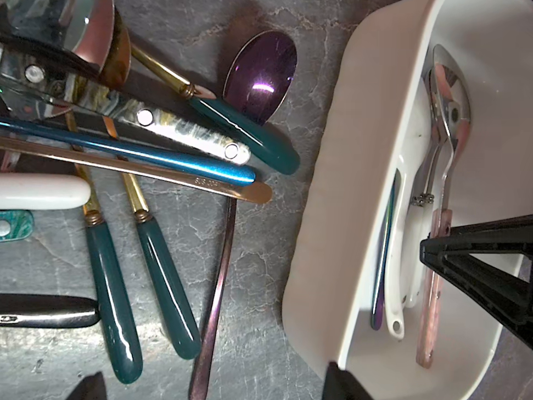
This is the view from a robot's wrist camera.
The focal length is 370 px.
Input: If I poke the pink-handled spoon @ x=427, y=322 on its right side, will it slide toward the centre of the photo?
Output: yes
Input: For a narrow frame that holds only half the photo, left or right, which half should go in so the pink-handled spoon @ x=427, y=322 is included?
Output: right
